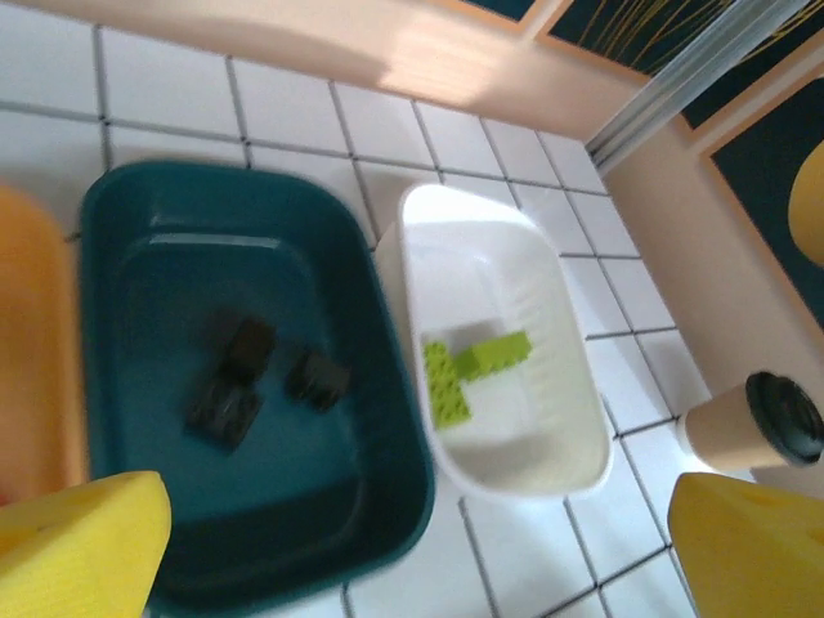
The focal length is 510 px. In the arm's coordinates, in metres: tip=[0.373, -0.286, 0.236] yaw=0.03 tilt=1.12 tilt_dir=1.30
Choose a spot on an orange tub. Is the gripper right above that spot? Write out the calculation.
Orange tub: at (32, 348)
Where the gripper would land: (187, 587)
Gap right in the picture ≈ -0.103 m
Gap up in the picture ≈ 0.107 m
Picture right, in the arm's axes = (cos(yaw), sin(yaw)) = (cos(0.03), sin(0.03)) = (1.000, 0.030)
Picture up, in the arm's axes = (-sin(yaw), cos(yaw)) = (-0.030, 1.000)
Move = gap right · picture right + gap up · picture up = -0.103 · (1.000, 0.030) + 0.107 · (-0.030, 1.000) = (-0.106, 0.104) m
Goal = tip + move = (0.373, -0.286) + (-0.106, 0.104) = (0.267, -0.182) m
Length of the move = √((-0.106)² + 0.104²) = 0.148 m
Lined up (within 0.02 m)? 0.148 ≥ 0.02, so no
